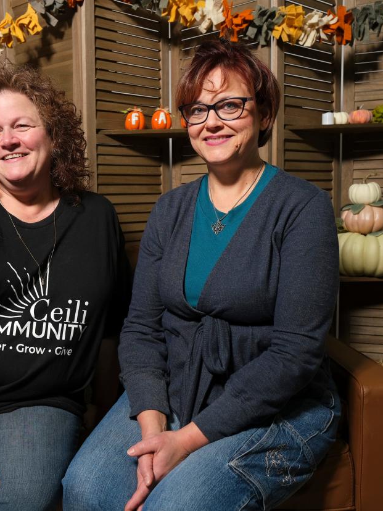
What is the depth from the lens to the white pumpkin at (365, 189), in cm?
259.0
